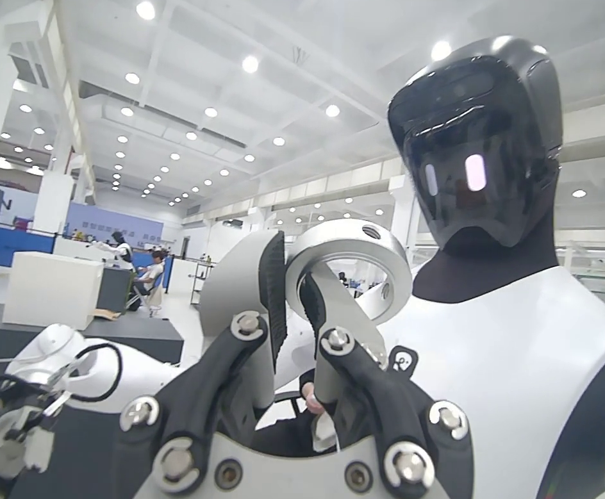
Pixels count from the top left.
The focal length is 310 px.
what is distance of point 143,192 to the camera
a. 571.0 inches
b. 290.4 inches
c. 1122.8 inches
b

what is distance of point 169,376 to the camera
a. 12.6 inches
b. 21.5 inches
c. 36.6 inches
b

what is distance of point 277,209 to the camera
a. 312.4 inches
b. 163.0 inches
a

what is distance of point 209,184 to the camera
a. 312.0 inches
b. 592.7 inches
a

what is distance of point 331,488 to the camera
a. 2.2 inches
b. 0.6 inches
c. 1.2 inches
a

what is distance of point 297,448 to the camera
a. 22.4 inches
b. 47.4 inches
b

